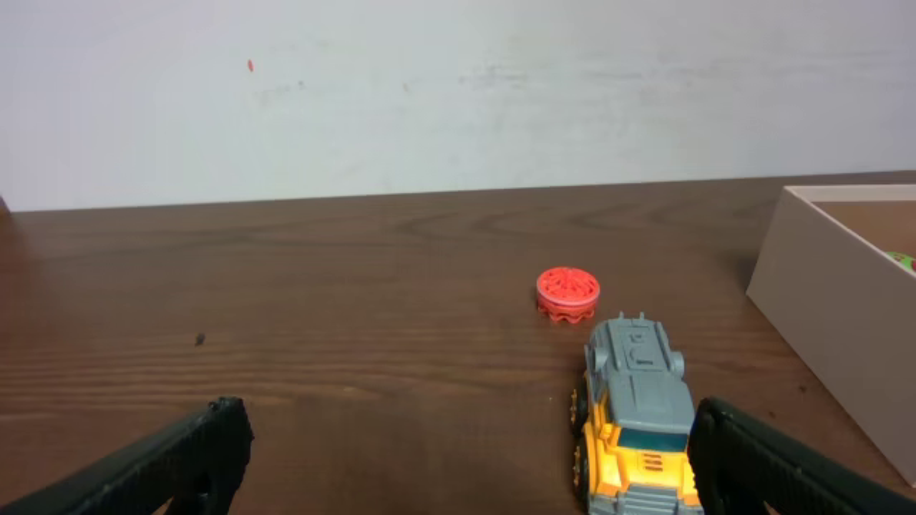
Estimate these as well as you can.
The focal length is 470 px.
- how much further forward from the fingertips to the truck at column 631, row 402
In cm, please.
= 10.1
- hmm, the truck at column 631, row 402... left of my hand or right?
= right
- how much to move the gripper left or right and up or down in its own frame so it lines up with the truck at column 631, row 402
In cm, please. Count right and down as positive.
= [8.3, 9.0]
